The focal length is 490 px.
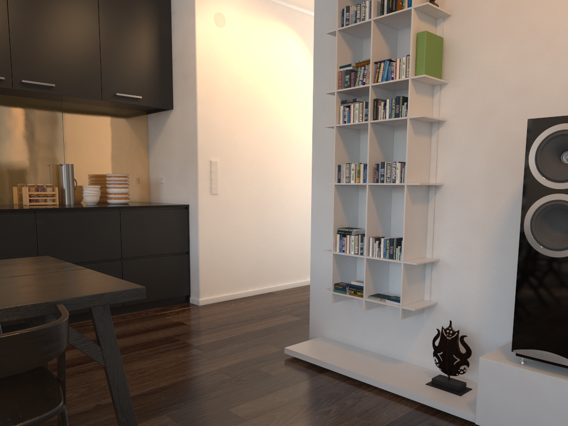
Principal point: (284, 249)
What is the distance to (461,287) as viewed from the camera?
100 inches

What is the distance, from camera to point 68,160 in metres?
4.27

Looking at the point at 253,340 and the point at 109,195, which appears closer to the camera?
the point at 253,340

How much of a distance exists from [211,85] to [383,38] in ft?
6.55

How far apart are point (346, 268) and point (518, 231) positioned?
3.27 ft

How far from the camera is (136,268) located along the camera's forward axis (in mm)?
4055

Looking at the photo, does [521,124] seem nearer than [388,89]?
Yes

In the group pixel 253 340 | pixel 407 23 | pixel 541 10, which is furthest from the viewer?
pixel 253 340

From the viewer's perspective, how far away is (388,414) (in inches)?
90.8

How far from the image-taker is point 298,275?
5.18m

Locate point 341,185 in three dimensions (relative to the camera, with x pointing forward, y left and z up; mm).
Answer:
(2856, -337, 375)

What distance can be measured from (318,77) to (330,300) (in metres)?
1.42

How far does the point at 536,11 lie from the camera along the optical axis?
217 centimetres

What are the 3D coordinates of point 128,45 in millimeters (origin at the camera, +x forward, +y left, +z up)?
(4059, 1283, 1694)

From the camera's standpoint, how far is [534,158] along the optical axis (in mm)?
1928

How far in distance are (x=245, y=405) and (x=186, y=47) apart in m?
3.12

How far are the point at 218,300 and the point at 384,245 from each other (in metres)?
2.22

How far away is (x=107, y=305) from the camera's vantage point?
1832 millimetres

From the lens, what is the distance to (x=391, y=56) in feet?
8.75

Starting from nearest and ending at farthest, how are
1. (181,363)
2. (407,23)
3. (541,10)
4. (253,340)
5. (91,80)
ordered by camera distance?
(541,10) < (407,23) < (181,363) < (253,340) < (91,80)

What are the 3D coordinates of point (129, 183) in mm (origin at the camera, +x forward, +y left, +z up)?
(4682, 1475, 630)

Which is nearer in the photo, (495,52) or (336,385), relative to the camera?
(495,52)

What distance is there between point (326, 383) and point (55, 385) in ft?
4.80
